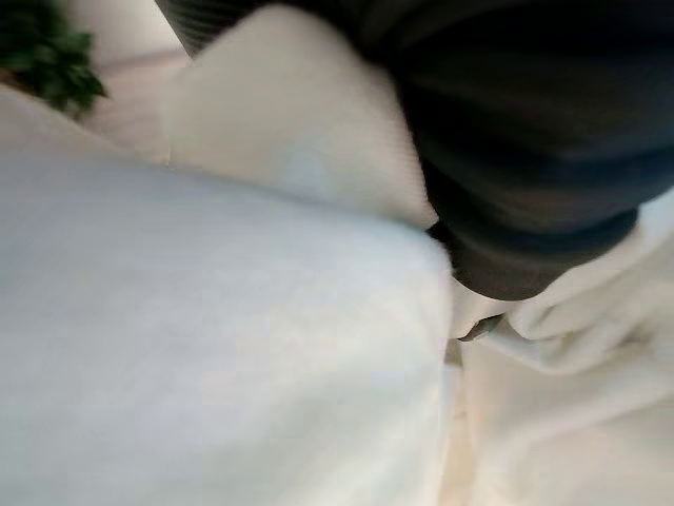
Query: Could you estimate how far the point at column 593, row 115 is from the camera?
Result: 1.7 in.
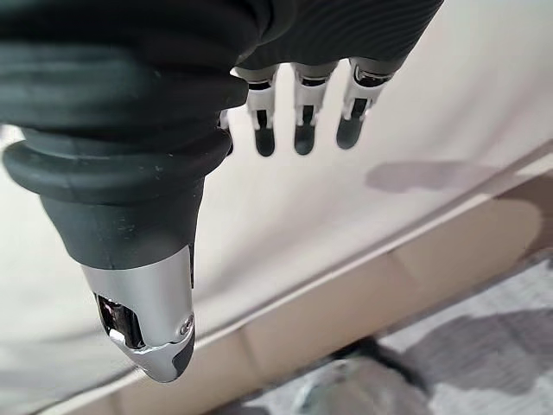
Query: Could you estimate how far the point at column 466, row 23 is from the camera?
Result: 7.7 in.
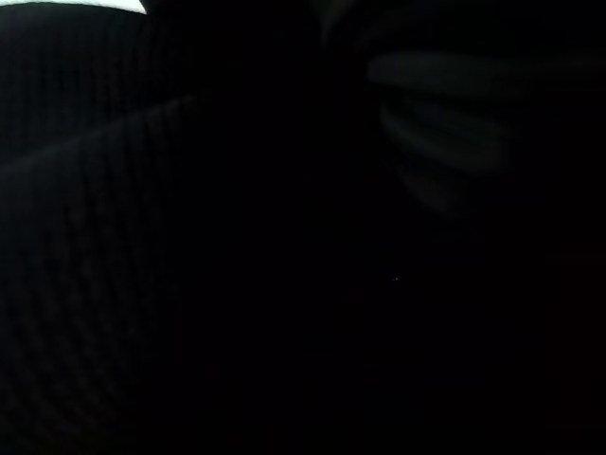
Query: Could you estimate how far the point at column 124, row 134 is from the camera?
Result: 2.7 in.
